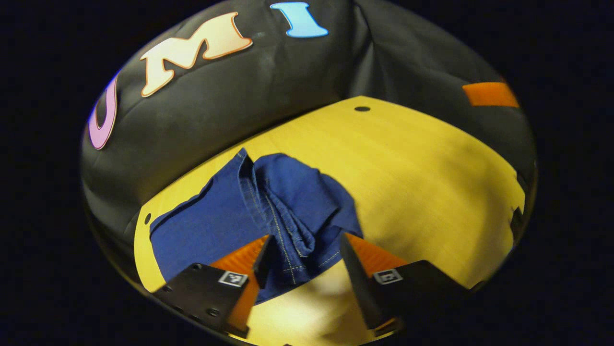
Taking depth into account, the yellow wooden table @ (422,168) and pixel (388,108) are 31.8 centimetres apart.
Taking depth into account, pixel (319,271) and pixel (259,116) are 45.3 centimetres apart.
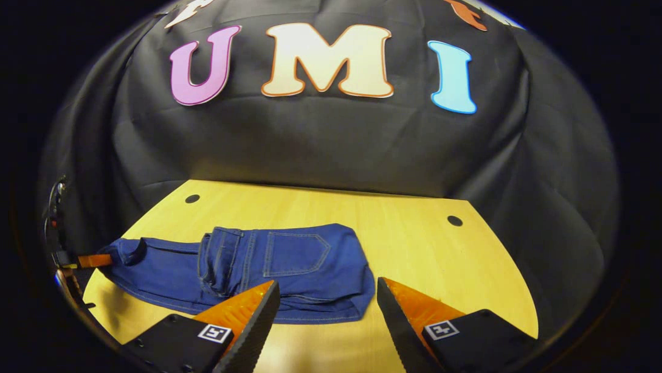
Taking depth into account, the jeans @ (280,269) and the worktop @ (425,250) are 35.1 centimetres apart.
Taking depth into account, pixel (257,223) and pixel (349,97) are 48.7 centimetres apart.
